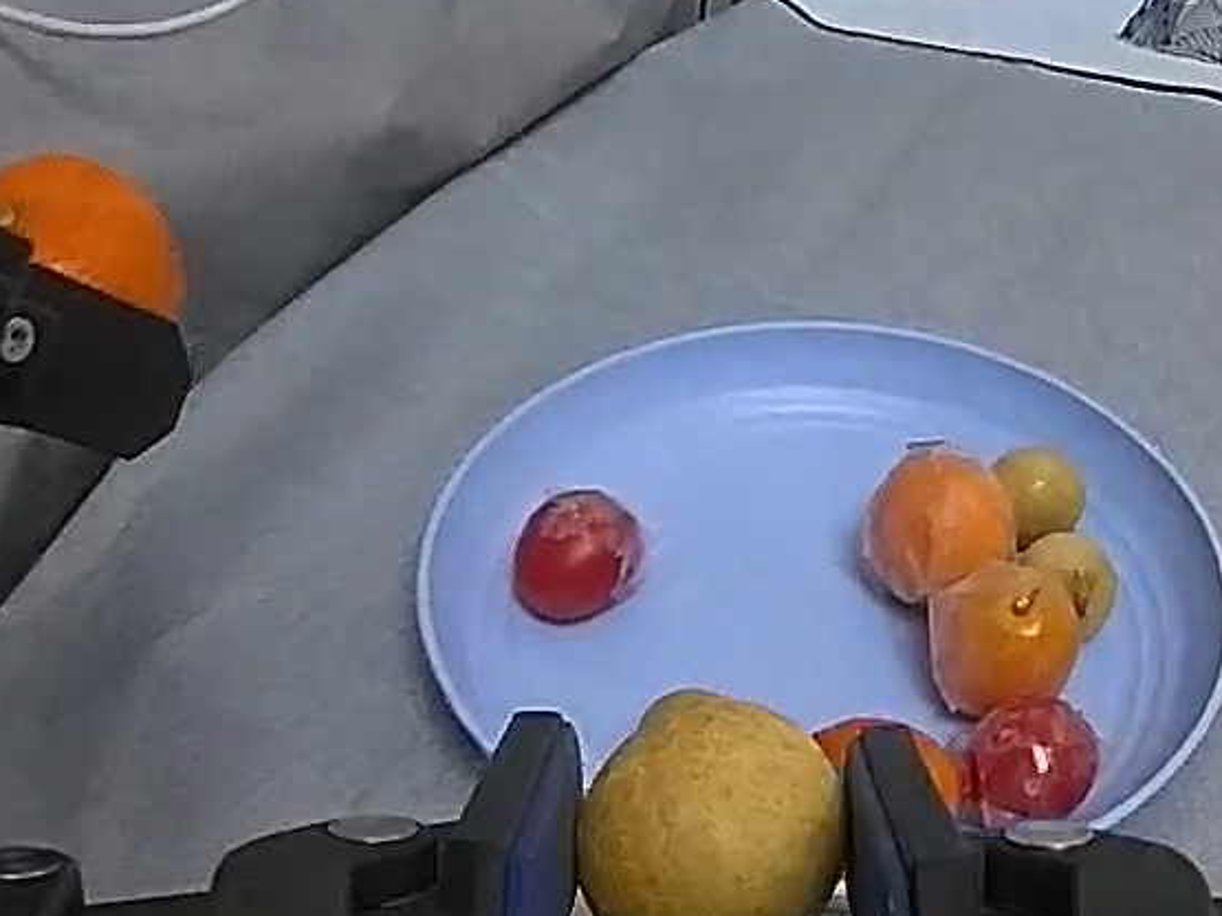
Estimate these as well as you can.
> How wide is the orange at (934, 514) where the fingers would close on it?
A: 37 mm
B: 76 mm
A
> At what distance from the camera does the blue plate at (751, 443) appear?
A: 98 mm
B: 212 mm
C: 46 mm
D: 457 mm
D
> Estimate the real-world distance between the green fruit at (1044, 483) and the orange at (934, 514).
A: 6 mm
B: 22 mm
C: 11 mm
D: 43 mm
D
